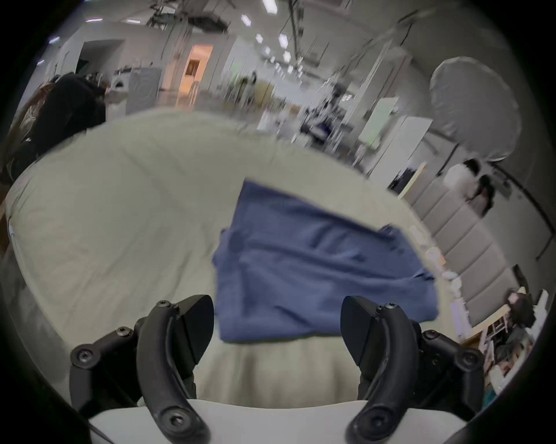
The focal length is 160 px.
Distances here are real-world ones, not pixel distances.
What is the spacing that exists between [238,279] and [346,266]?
19.8cm

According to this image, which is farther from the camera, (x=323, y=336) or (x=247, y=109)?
(x=247, y=109)

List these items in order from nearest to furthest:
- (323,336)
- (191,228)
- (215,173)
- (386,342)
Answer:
1. (386,342)
2. (323,336)
3. (191,228)
4. (215,173)

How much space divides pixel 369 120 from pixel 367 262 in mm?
4838

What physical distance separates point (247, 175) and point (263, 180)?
44mm

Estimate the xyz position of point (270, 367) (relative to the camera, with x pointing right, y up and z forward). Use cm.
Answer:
(-0.8, -15.7, 13.3)

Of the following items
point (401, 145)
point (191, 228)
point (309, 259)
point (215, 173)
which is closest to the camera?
point (191, 228)

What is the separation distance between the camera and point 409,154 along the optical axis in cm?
202.8

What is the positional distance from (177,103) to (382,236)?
4655 millimetres

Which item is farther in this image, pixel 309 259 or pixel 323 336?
pixel 309 259

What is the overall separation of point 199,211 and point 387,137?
13.803ft

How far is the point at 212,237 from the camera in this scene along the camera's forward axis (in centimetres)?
22.7

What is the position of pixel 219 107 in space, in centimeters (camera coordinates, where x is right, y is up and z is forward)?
(-153.1, 303.4, 348.1)

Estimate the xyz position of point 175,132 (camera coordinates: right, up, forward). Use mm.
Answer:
(-354, 312, 441)

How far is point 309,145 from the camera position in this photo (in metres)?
3.010

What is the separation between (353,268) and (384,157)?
11.728ft

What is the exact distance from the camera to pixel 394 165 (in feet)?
7.927

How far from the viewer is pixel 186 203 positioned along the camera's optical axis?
0.826 feet

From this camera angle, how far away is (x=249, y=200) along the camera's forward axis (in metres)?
0.312

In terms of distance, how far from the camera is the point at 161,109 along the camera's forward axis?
60.1cm

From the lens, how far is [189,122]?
1.829ft

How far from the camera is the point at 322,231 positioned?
1.113 feet

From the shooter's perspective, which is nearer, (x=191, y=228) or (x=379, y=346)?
(x=379, y=346)
